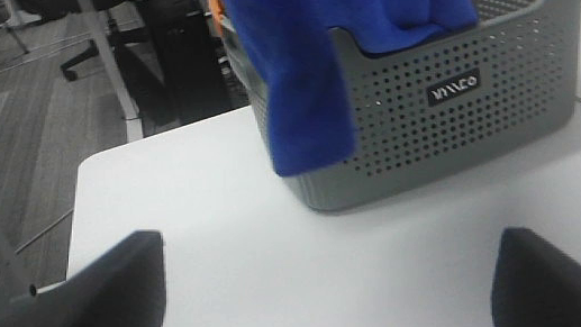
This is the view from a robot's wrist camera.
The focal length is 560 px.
### does the grey basket seen at (463, 132) fall within 200 millimeters of gripper tips
Answer yes or no.
No.

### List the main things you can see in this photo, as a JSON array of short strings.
["white table", "perforated plastic basket", "blue cloth", "dark gripper fingers", "office chair base", "floor"]

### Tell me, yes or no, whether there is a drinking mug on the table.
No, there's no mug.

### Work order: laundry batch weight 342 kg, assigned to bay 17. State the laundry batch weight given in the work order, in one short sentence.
The laundry batch weight is 342 kg.

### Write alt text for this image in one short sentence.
A blue cloth hangs over the side of a grey perforated basket on a white table.

